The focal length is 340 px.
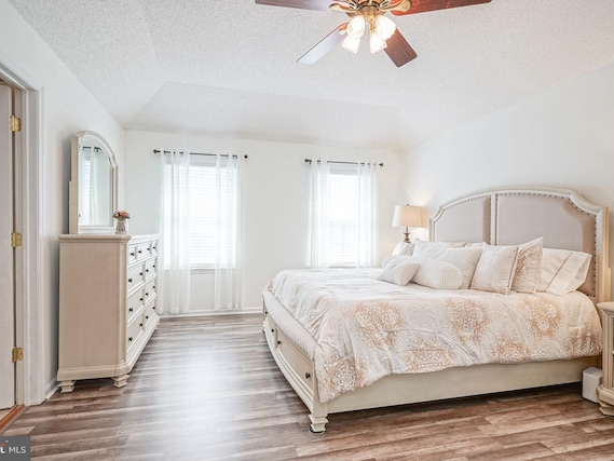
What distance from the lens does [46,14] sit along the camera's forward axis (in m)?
2.20

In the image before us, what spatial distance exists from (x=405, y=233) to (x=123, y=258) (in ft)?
12.2

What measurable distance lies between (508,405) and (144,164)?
4687 millimetres

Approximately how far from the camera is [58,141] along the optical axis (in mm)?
2577

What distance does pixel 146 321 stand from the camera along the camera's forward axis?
11.3ft

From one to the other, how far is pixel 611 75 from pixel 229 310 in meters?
4.66

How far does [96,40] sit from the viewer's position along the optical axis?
2608mm

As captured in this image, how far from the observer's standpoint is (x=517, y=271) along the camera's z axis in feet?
9.15

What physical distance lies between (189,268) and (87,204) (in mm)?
1810

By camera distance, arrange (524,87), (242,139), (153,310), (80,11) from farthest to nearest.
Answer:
(242,139)
(153,310)
(524,87)
(80,11)

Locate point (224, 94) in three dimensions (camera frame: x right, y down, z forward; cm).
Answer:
(-97, -161, 401)

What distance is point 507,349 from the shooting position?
7.75ft

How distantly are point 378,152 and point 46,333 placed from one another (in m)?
4.67

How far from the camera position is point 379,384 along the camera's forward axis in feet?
7.05

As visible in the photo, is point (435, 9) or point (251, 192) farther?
point (251, 192)

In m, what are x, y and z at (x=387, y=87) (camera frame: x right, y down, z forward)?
(0.90, -1.59, 3.82)

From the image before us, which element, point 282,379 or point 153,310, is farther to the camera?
point 153,310

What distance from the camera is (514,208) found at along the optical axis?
11.0 feet

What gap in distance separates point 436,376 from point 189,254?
3.43 metres

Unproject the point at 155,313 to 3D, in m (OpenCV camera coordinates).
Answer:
(-1.82, 1.00, 4.05)

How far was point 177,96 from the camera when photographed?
157 inches

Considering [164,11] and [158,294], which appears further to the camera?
[158,294]

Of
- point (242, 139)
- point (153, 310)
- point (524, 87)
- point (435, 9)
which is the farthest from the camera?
point (242, 139)
